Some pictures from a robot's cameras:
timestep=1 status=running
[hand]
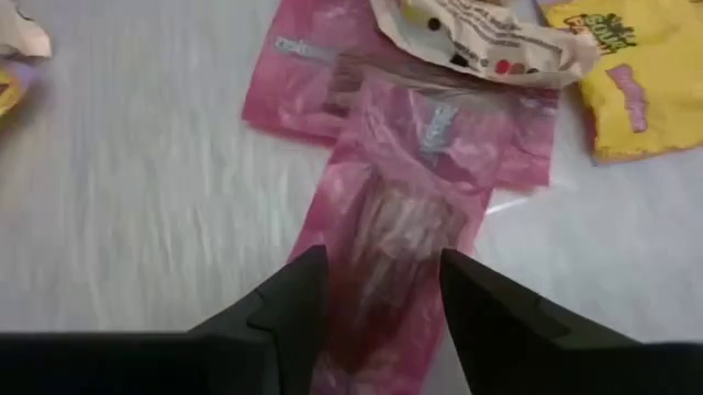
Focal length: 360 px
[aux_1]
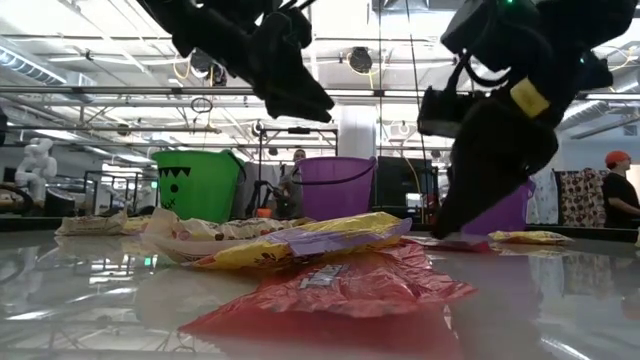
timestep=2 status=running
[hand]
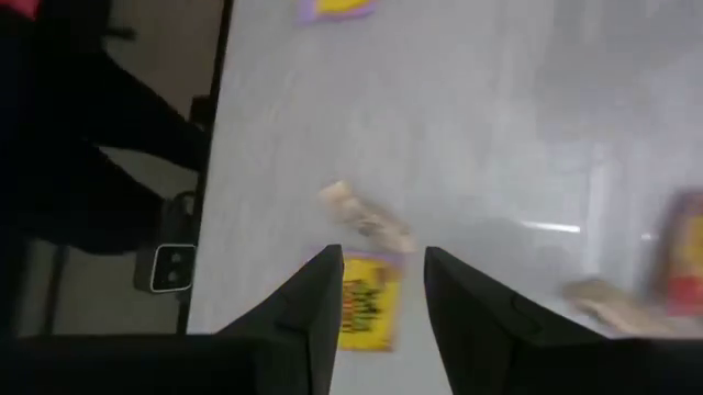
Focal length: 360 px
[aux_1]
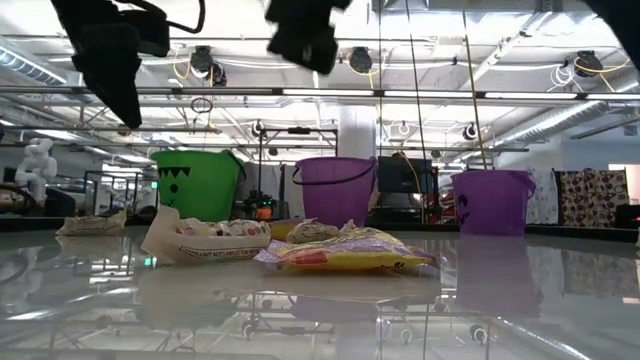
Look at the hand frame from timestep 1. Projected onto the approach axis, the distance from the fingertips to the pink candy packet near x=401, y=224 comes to 1 cm.
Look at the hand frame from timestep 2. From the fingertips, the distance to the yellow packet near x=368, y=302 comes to 17 cm.
